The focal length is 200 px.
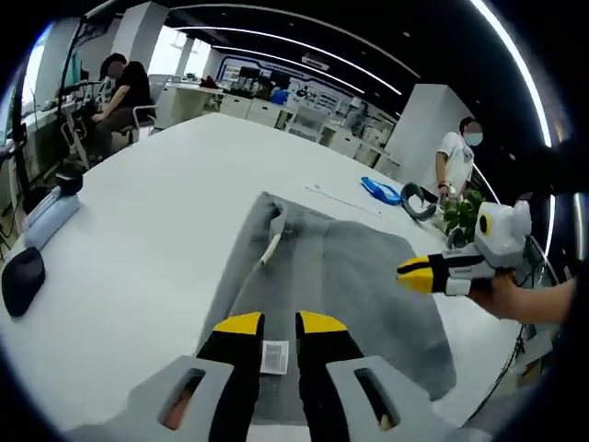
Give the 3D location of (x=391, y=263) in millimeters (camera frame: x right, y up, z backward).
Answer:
(202, -76, -334)

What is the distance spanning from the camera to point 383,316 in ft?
0.74

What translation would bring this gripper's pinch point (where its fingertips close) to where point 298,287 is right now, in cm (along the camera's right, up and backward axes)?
(1.6, -2.5, -10.0)

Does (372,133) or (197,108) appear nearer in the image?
(197,108)

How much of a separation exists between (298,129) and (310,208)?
7.883 ft

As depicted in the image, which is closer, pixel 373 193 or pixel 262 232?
pixel 262 232

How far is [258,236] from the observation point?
269 mm

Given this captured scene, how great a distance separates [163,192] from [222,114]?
77.7cm

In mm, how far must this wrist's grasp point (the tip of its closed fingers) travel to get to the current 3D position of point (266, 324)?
71

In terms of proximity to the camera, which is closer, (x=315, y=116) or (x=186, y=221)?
(x=186, y=221)

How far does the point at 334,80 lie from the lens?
14.995 feet

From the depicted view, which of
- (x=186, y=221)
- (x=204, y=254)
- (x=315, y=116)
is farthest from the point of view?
(x=315, y=116)

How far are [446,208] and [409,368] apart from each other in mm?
764

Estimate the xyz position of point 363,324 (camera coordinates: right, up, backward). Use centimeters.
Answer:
(9.4, -12.5, -20.7)

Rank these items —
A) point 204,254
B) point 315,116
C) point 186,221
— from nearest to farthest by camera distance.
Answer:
1. point 204,254
2. point 186,221
3. point 315,116

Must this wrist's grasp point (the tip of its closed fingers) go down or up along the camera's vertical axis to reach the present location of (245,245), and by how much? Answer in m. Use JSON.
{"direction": "up", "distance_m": 0.023}

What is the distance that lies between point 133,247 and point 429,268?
35.9 centimetres

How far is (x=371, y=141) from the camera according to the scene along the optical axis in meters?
3.23

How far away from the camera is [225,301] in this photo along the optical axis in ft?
0.58

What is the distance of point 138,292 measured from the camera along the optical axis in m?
0.14

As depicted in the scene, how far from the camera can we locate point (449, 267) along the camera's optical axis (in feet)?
0.58

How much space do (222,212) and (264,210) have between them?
0.237 ft

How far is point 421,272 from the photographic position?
0.19 m

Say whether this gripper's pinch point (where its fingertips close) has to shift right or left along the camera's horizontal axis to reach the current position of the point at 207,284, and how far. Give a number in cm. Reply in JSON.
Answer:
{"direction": "left", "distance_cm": 8.0}

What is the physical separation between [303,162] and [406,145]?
3.28 m

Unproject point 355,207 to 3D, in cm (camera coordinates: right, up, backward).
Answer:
(17.6, 4.3, -48.1)

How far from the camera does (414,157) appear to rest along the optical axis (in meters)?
2.54
